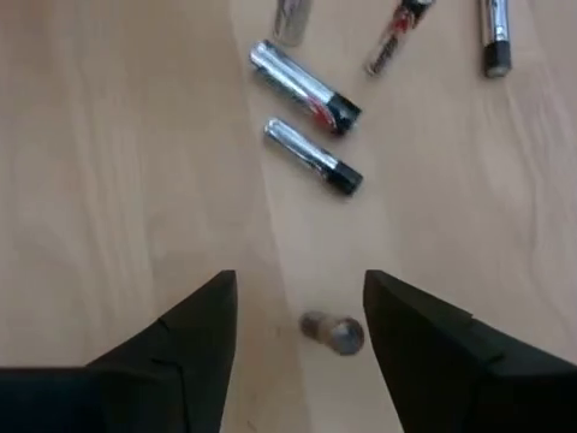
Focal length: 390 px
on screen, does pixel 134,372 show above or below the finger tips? Below.
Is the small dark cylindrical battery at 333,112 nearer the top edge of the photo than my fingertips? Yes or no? Yes.
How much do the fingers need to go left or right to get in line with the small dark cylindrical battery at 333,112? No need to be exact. 16mm right.
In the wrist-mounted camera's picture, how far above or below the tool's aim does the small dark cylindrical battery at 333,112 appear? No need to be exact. 41mm up.
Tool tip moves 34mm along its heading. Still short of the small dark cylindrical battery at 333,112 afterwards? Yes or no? Yes.
